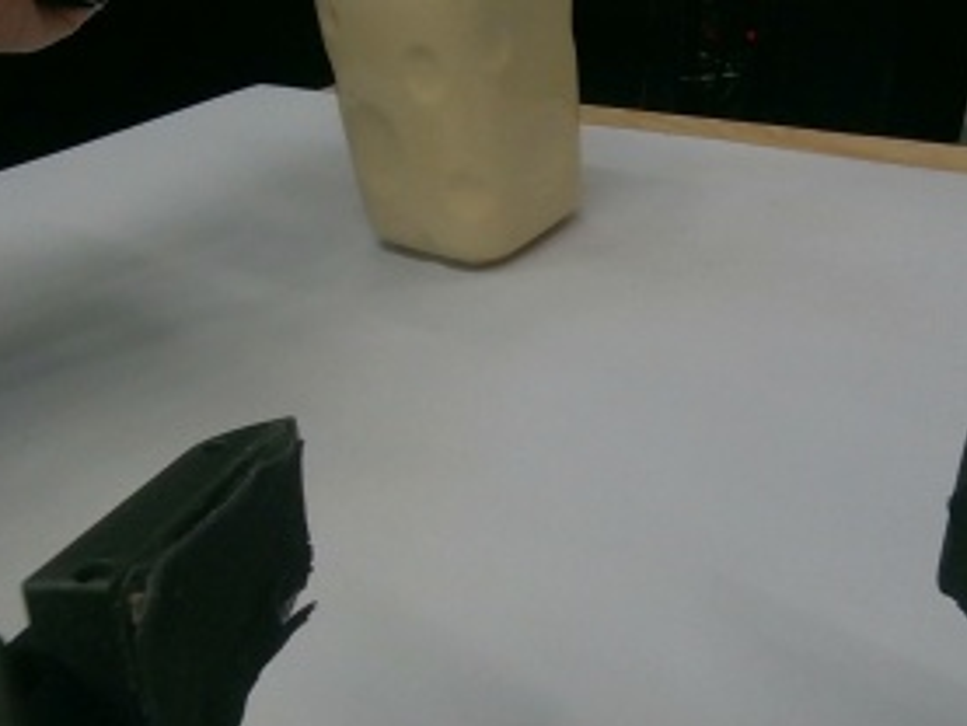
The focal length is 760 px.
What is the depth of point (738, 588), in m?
0.183
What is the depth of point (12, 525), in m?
0.226
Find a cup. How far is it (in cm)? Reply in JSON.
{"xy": [462, 120], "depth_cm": 28.7}
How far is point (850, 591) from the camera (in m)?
0.179
